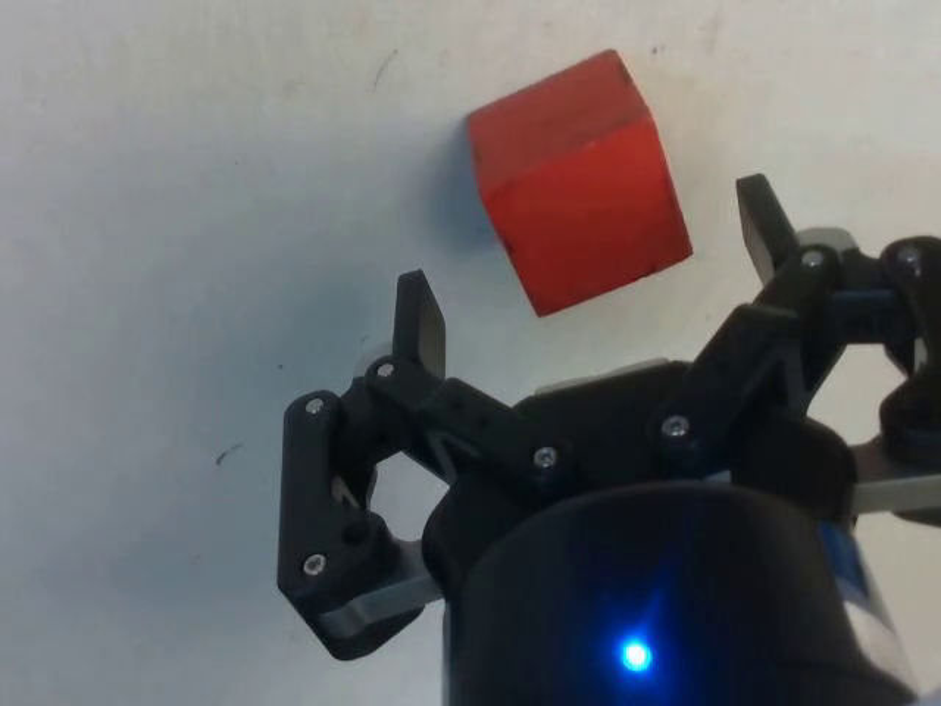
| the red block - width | 5 cm. |
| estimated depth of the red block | 24 cm. |
